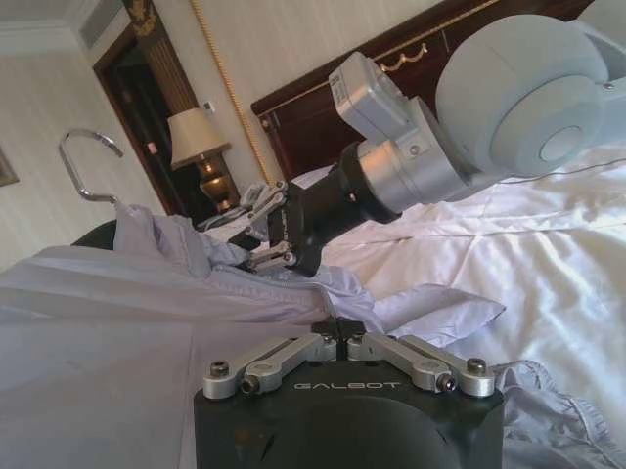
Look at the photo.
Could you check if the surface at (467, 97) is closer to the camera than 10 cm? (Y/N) N.
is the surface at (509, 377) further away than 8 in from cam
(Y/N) Y.
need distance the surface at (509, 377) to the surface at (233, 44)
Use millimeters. Roughly 2523 mm.
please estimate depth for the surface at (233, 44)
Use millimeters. Roughly 2390 mm.
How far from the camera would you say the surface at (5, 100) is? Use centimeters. Roughly 295.1 cm.
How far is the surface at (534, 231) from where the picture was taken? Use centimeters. Roughly 70.9 cm.
